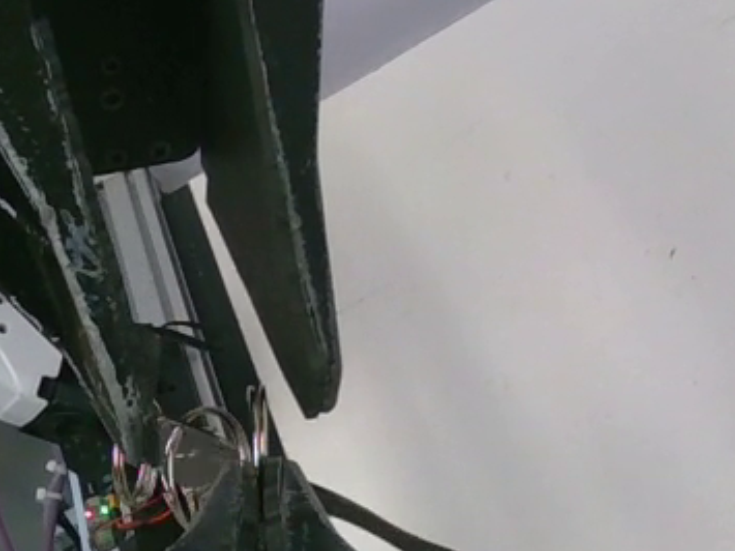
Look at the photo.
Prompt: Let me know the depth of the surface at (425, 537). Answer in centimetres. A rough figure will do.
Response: 52 centimetres

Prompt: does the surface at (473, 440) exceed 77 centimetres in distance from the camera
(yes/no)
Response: no

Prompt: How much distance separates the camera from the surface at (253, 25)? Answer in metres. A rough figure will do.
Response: 0.15 metres

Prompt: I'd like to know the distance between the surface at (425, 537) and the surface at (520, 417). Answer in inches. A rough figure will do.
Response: 4 inches

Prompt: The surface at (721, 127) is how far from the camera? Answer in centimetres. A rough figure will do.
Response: 61 centimetres

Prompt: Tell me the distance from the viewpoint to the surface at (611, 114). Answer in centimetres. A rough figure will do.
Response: 65 centimetres

